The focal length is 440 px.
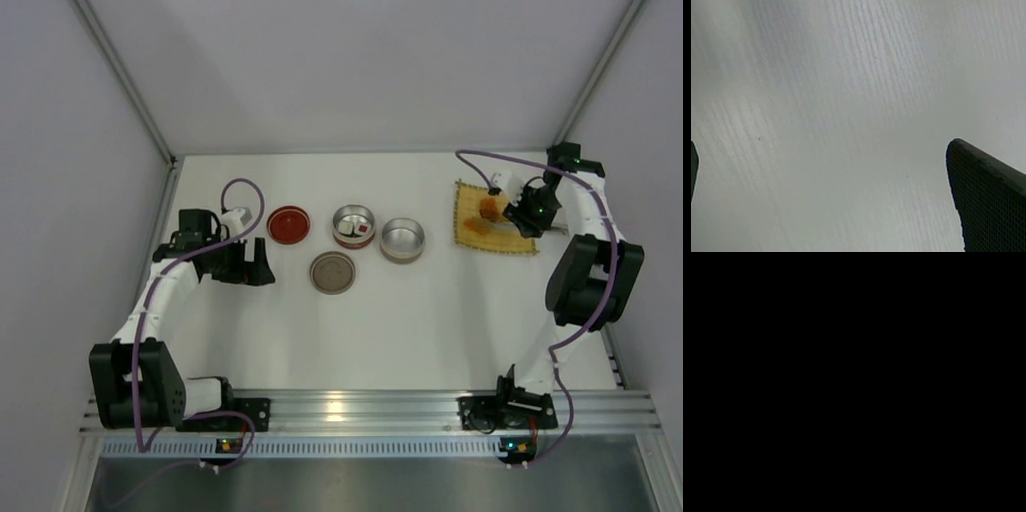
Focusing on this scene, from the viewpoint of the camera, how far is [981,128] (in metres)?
0.31

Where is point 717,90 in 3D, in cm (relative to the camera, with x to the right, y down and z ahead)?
(-7.5, -1.9, 22.4)

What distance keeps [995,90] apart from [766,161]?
0.16 metres

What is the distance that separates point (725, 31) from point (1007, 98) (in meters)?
0.20

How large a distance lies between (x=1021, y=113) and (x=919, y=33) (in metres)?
0.11

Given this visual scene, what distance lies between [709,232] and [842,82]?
116 millimetres

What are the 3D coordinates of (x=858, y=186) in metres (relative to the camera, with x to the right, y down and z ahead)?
(-0.001, 0.038, 0.283)

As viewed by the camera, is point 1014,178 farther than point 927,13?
No

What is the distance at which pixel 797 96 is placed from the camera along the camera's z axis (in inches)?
9.65

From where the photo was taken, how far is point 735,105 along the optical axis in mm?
231

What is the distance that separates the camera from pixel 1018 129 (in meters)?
0.33

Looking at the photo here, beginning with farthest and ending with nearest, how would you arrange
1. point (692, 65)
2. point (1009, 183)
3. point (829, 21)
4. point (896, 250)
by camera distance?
point (896, 250)
point (829, 21)
point (692, 65)
point (1009, 183)

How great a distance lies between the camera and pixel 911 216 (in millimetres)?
310

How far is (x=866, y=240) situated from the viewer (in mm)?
299

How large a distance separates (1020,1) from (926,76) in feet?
0.27

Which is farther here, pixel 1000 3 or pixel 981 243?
pixel 1000 3

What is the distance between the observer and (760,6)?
0.722 ft

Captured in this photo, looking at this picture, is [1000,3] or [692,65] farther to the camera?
[1000,3]

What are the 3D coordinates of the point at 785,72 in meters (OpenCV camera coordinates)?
(-0.041, -0.030, 0.237)

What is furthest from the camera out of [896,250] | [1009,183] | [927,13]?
[896,250]

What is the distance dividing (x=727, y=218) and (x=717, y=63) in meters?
0.09

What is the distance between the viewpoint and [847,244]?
0.964ft

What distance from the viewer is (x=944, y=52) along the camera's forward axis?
10.97 inches
